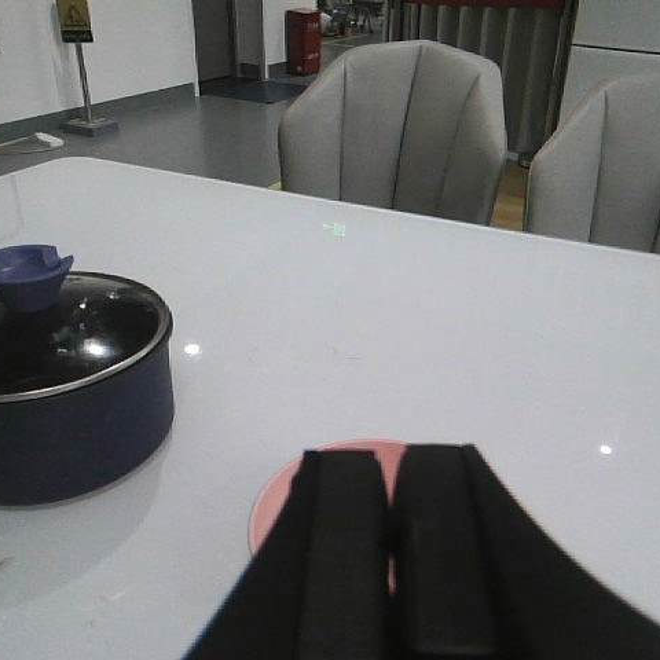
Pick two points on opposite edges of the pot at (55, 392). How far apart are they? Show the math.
Physical size ≈ 16.6 cm
Opposite edges: (55, 248), (55, 501)
Size in pixels = 501 - 248 = 253 px
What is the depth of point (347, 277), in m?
0.766
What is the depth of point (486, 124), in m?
1.150
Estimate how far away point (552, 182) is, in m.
1.106
